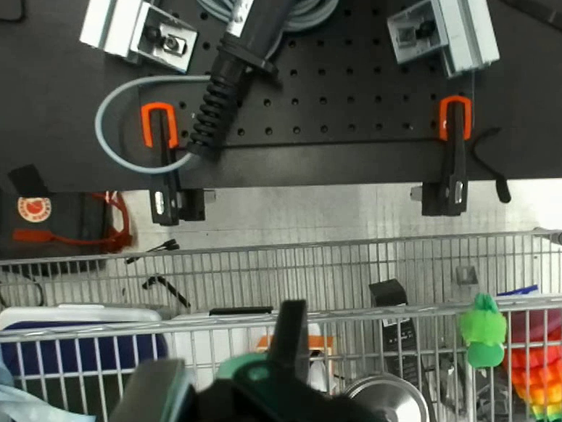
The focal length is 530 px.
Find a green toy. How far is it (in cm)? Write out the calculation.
Pixel: (483, 330)
Endpoints: (477, 295), (493, 367)
Apparent size = √((493 - 477)² + (367 - 295)²) = 74 px
Physical size ≈ 7.6 cm
Distance = focal length · physical size / apparent size = 530 · 7.6 / 74 = 54.4 cm
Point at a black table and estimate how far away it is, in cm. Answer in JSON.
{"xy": [330, 163], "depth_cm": 51.3}
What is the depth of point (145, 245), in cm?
123.7
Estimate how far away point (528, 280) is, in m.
1.238
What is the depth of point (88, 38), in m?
0.449
